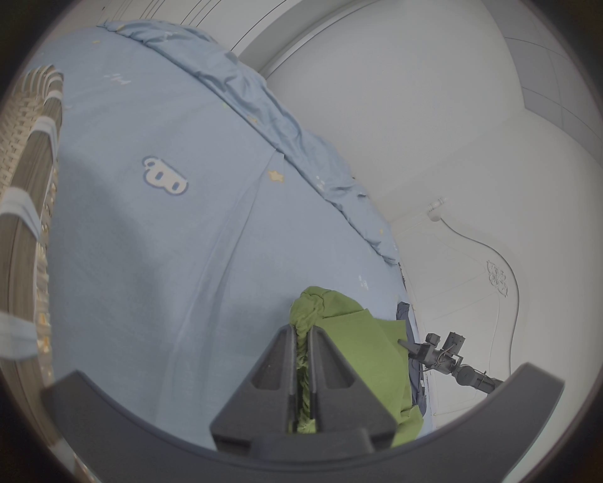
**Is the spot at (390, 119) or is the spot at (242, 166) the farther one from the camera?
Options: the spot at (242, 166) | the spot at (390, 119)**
the spot at (390, 119)

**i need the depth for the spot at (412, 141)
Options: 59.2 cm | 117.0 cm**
117.0 cm

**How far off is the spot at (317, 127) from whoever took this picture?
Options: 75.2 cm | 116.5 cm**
116.5 cm

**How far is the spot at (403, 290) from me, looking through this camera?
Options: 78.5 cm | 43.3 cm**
78.5 cm

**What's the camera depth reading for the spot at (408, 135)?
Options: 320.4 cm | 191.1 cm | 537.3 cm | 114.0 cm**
114.0 cm

